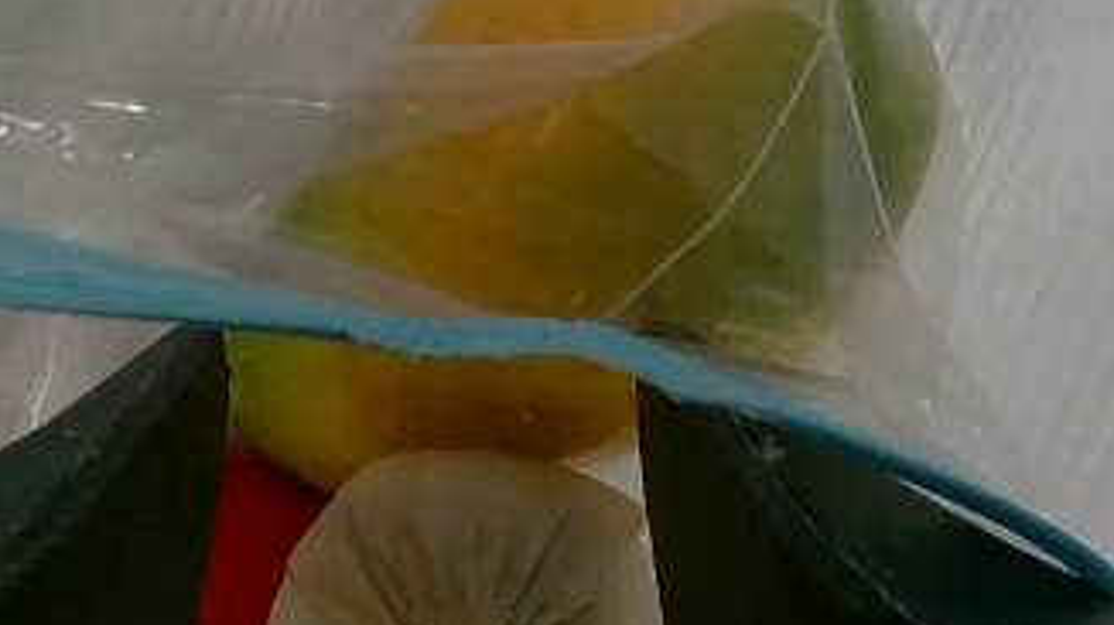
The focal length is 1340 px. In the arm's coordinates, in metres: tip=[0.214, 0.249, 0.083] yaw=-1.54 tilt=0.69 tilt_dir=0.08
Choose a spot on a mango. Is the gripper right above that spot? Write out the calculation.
Mango: at (709, 189)
Going straight down, the gripper lands at: (430, 333)
Gap right in the image ≈ 0.032 m
Gap up in the image ≈ 0.016 m
Image right, in the arm's axes = (cos(yaw), sin(yaw)) = (cos(-1.54), sin(-1.54)) = (0.031, -1.000)
Image up, in the arm's axes = (-sin(yaw), cos(yaw)) = (1.000, 0.031)
Move = gap right * image right + gap up * image up = 0.032 * (0.031, -1.000) + 0.016 * (1.000, 0.031) = (0.017, -0.032) m
New position = tip + move = (0.214, 0.249) + (0.017, -0.032) = (0.231, 0.217) m
Length of the move = sqrt(0.017^2 + (-0.032)^2) = 0.036 m
Lined up (within 0.02 m)? 0.036 >= 0.02, so no
